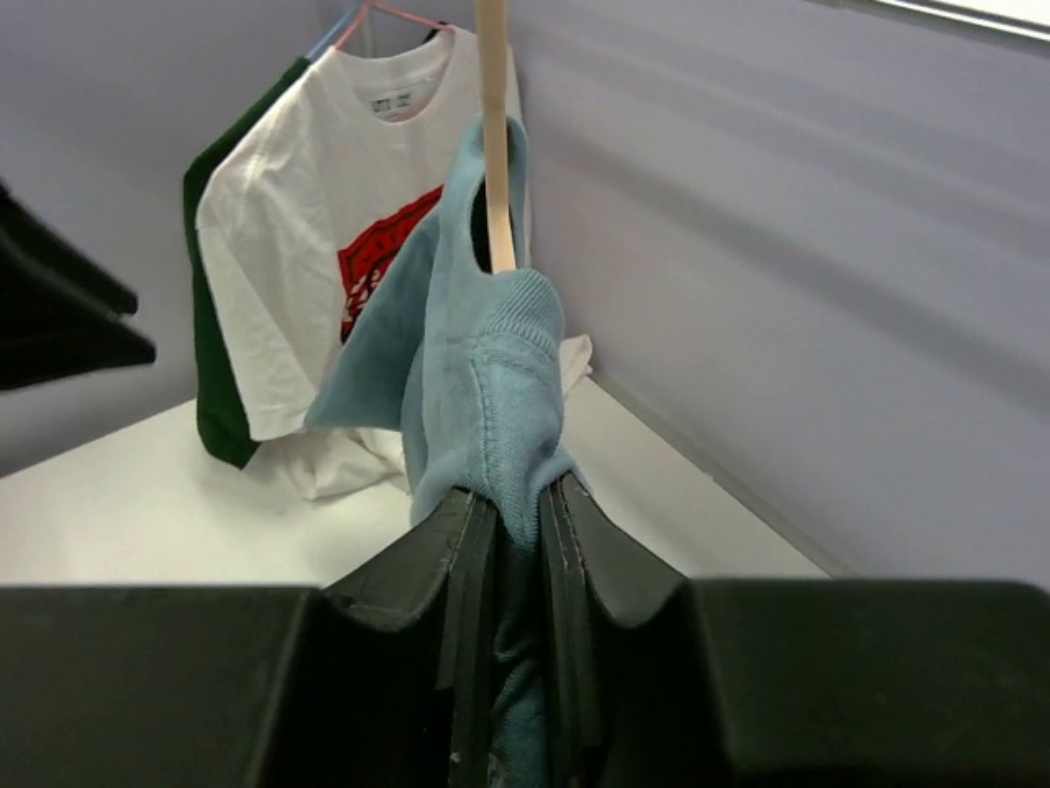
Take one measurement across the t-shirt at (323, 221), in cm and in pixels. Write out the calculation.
Actual size ≈ 42.4 cm
Opposite edges: (271, 451), (361, 58)
Apparent size = √((361 − 271)² + (451 − 58)²) = 403 px
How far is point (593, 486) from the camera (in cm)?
72.5
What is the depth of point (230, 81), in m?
0.652
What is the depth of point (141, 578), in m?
0.620
